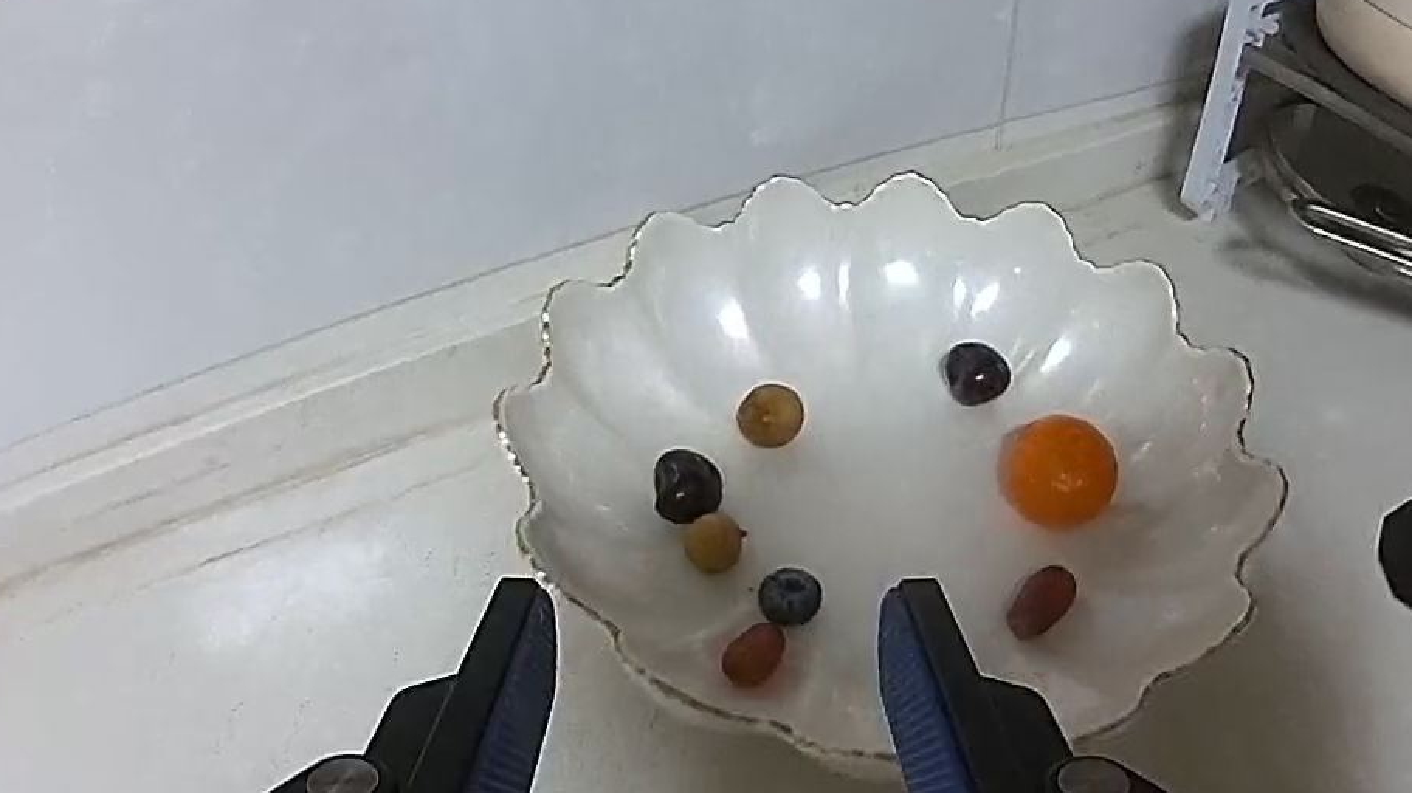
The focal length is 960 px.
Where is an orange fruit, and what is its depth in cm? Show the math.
Pixel: (1057, 466)
Opposite edges: (1058, 414), (1058, 527)
Apparent span = 527 - 414 = 113 px
Physical span ~ 4.4 cm
Distance = focal length * physical span / apparent span = 960 * 4.4 / 113 = 37.4 cm
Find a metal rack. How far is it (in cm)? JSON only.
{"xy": [1265, 39], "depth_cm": 44.6}
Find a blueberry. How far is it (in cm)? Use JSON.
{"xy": [791, 598], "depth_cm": 32.9}
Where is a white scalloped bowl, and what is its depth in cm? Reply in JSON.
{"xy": [843, 305], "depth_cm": 43.9}
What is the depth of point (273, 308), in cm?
36.7
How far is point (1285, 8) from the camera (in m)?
0.446
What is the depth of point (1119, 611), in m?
0.319
